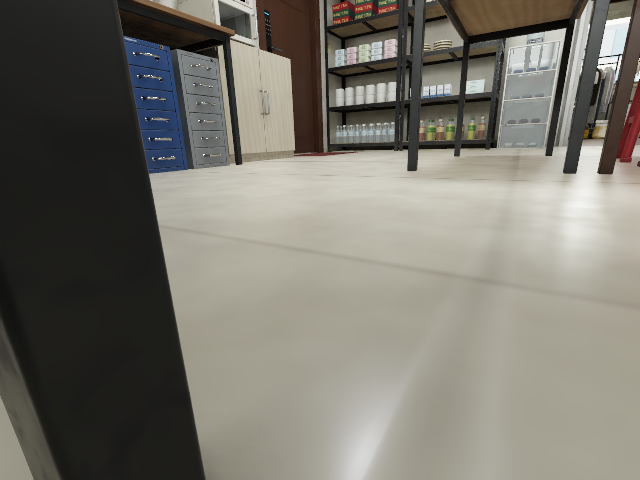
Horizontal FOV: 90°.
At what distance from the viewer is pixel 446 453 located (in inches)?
5.32

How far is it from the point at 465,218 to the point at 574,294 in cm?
27.2

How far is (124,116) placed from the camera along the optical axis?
2.86 inches

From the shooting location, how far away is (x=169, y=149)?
1.720 metres

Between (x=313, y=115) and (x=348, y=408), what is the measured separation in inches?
157.06

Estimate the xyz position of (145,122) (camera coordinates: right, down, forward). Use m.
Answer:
(-0.867, -0.584, 1.593)

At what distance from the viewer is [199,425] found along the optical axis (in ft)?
0.501

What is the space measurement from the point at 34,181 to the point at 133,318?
3.7cm

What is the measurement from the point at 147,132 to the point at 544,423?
6.101 feet

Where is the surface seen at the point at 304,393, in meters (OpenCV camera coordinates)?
(-0.008, 0.081, 0.170)

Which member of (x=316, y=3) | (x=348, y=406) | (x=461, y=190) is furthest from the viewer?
(x=316, y=3)

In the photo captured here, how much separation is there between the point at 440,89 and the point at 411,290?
3.569 meters

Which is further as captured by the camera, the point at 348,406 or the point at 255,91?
the point at 255,91

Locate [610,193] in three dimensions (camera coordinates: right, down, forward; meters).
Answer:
(0.626, -0.100, 0.691)

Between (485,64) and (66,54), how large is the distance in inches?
162.53

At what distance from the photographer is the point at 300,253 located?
1.262 ft

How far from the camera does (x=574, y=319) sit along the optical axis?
0.229 meters

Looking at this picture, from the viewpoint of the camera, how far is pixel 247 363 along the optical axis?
0.195 m

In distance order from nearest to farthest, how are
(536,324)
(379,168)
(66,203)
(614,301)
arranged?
1. (66,203)
2. (536,324)
3. (614,301)
4. (379,168)

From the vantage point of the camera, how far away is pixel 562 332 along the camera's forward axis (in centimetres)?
21.4

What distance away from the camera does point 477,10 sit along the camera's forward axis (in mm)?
1585

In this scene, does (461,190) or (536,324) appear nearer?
(536,324)

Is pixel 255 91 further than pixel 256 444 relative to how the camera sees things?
Yes
